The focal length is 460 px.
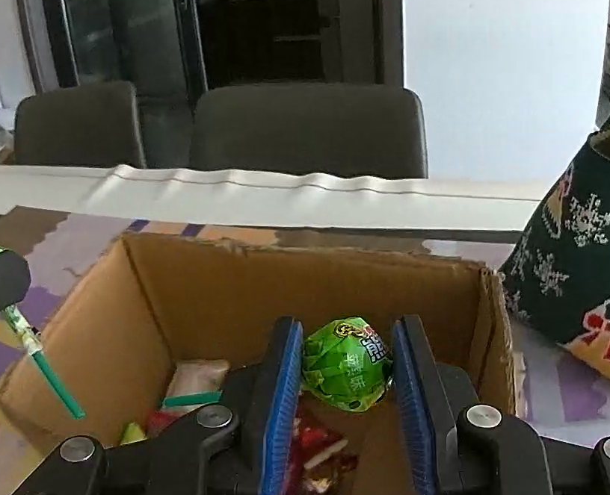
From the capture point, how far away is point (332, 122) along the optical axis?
656 mm

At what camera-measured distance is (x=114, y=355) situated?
0.282 m

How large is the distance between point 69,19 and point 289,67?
1.933 meters

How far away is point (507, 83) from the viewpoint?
1178 millimetres

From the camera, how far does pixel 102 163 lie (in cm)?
86.2

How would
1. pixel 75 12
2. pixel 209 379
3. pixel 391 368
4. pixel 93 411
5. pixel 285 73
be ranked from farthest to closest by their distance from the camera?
pixel 285 73
pixel 75 12
pixel 209 379
pixel 93 411
pixel 391 368

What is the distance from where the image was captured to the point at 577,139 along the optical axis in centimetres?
121.3

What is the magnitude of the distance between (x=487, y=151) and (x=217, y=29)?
2.687 metres

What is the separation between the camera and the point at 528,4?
1022mm

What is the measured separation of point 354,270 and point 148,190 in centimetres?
50.5

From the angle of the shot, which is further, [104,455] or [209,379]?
[209,379]

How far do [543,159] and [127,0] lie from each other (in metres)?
1.596

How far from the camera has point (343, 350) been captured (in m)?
0.116

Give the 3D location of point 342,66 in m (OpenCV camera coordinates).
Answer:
(0.123, -0.632, 1.518)

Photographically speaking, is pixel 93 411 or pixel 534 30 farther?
pixel 534 30

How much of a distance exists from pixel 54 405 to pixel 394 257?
208 mm

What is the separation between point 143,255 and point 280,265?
0.097m

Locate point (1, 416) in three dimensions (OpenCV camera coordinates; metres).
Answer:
(-0.286, 0.164, 0.342)

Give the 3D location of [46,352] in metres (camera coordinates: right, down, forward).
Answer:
(-0.141, 0.059, 0.219)

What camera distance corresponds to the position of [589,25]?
995 millimetres

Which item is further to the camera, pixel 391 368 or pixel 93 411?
pixel 93 411

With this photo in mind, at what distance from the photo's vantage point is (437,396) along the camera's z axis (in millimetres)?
81

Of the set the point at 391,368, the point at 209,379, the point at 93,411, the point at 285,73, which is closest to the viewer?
the point at 391,368
